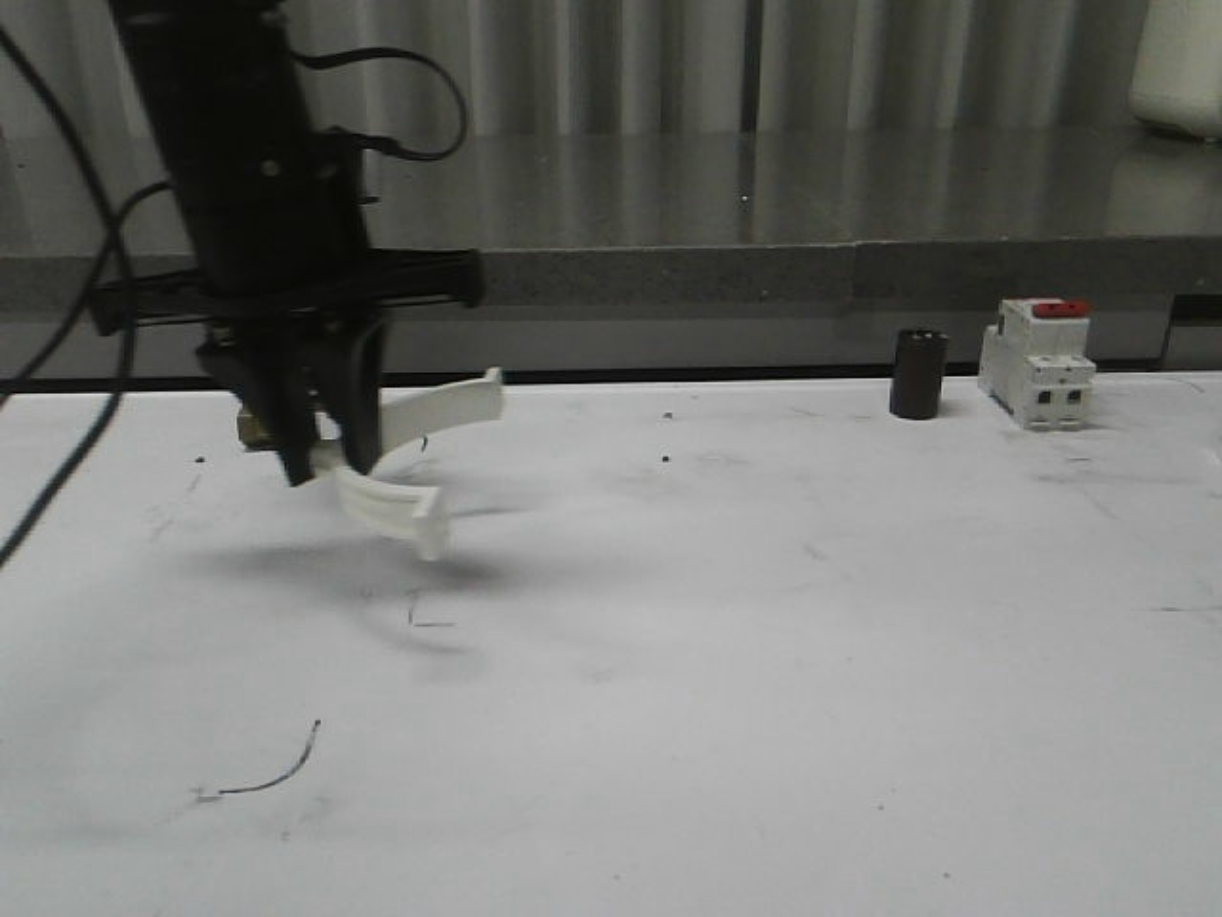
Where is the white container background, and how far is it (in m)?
(1177, 77), 1.014 m
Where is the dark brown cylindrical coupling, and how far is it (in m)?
(919, 375), 0.577 m
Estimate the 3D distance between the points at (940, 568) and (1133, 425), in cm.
23.0
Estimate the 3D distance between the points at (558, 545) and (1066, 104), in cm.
111.2
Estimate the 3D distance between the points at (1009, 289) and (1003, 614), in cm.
30.5
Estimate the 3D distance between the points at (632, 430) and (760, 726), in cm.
27.6
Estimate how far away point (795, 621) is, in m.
0.402
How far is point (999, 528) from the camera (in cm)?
47.3
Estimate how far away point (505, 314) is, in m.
0.649
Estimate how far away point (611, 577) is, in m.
0.435
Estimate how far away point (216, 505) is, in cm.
50.3
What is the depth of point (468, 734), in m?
0.340
